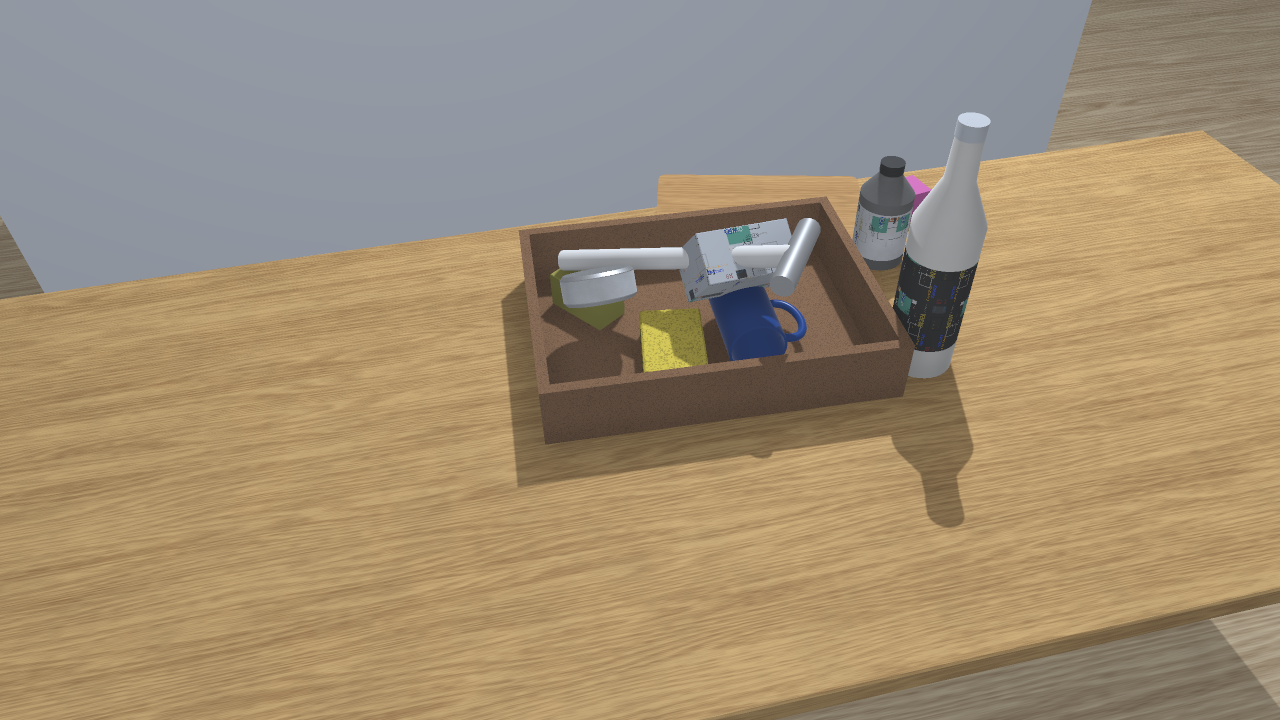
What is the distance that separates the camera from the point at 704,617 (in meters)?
0.829

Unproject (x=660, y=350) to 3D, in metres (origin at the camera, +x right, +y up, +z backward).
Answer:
(0.023, 0.011, -1.036)

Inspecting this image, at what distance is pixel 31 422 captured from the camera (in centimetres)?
103.0

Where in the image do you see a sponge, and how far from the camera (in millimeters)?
(672, 339), 1049 millimeters

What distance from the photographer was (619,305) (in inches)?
44.36

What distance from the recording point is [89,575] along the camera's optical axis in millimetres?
876

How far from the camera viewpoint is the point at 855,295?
43.48 inches

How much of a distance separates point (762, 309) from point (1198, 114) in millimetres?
3177

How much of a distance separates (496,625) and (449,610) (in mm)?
47

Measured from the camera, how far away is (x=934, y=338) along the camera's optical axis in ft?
3.317

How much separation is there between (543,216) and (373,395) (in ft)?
2.456

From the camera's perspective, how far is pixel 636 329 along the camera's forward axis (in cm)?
112.0

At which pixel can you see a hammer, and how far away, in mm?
[679,258], 1044 mm

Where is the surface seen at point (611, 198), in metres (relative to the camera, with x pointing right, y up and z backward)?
(-0.053, 0.302, -1.730)

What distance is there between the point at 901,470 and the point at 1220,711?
1.234m

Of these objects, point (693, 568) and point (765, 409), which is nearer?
point (693, 568)

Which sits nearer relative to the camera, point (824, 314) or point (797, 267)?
point (797, 267)

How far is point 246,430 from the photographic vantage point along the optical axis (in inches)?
39.92

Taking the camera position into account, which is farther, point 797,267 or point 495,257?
point 495,257
